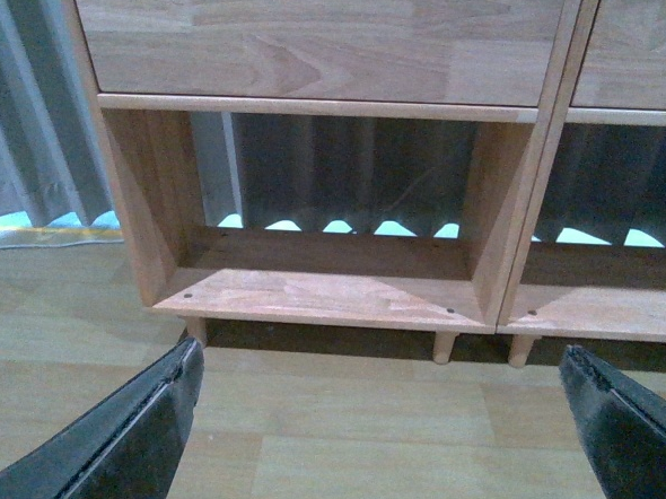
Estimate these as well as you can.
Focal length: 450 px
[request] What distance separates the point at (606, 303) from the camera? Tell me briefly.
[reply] From the lens, the point at (606, 303) is about 30.8 inches away.
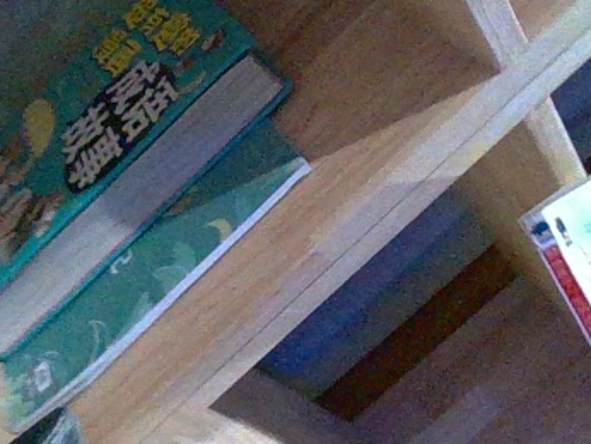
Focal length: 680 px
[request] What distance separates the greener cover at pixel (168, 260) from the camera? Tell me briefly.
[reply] From the lens, the greener cover at pixel (168, 260) is about 15.1 inches away.
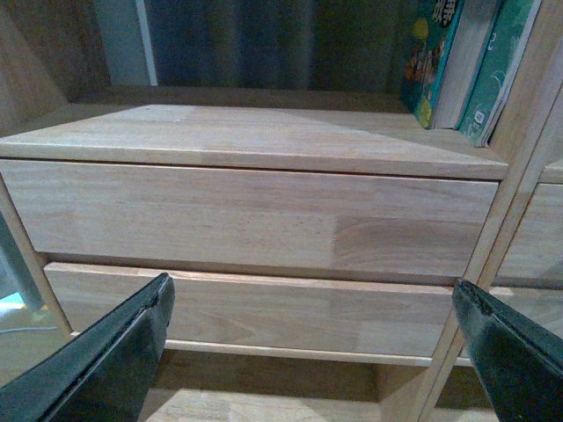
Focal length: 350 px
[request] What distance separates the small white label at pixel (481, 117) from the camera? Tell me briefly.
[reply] From the lens, the small white label at pixel (481, 117) is about 15.4 inches away.
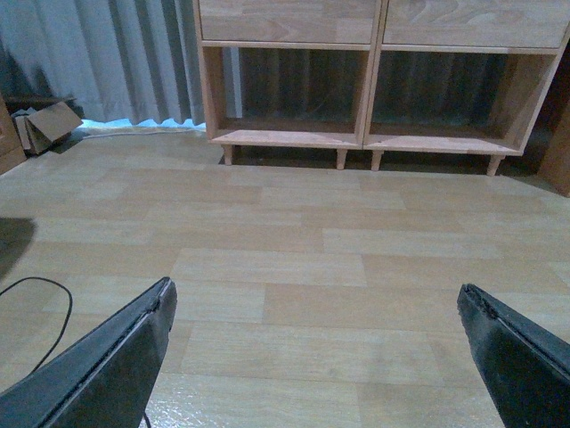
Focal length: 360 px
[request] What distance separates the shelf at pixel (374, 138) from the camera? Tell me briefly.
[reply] From the lens, the shelf at pixel (374, 138) is about 58.0 inches away.
